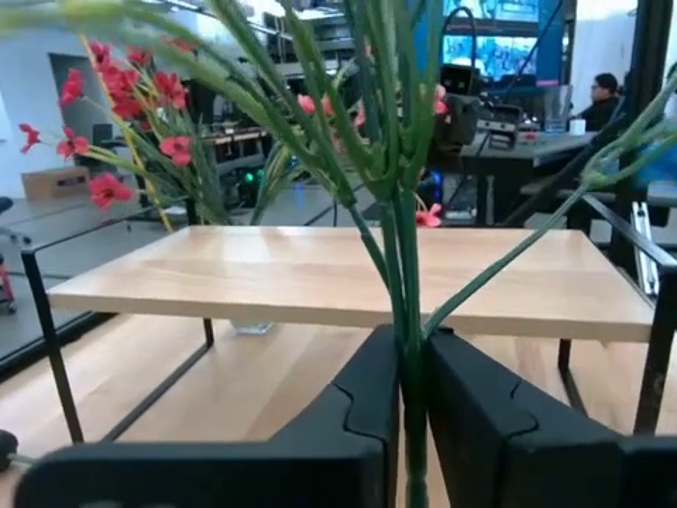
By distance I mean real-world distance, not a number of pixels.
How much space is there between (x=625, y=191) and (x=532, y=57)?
33.66 inches

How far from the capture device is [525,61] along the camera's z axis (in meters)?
1.330

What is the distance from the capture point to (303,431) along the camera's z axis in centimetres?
6.0

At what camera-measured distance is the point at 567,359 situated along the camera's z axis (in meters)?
0.456

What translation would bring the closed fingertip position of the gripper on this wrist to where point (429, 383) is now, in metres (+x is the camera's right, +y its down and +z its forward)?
(0.003, 0.007, -0.014)

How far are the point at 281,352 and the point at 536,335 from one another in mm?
337

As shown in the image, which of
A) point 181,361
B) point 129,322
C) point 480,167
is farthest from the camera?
point 480,167

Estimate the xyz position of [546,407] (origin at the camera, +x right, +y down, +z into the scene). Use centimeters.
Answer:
(3.0, 2.2, 6.4)

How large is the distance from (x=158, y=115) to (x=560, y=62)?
4.596ft

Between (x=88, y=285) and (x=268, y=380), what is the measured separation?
0.205 m

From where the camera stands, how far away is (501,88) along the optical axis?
131.0cm

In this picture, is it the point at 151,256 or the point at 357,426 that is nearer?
the point at 357,426

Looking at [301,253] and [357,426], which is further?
[301,253]

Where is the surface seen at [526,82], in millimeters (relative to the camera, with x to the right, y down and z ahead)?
(583, -529, 1380)

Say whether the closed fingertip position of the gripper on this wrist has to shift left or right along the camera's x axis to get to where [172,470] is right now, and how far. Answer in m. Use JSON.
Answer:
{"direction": "left", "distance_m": 0.029}

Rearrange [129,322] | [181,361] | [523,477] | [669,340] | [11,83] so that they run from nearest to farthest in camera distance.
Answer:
1. [523,477]
2. [669,340]
3. [181,361]
4. [129,322]
5. [11,83]

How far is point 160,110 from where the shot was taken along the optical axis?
1.626 ft

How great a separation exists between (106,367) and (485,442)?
54.6 centimetres

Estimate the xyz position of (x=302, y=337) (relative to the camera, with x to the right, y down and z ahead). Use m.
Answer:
(-0.043, 0.102, 0.558)

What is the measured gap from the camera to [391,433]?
0.069m

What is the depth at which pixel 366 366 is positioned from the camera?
82 millimetres

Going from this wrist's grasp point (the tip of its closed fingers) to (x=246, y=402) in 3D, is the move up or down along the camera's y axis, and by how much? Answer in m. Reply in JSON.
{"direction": "down", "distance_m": 0.123}

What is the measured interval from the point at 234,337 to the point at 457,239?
308mm

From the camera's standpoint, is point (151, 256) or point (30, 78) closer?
point (151, 256)

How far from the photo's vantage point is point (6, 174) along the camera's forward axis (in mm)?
4482

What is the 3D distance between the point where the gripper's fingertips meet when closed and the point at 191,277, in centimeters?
27.2

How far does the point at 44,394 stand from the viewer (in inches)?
18.83
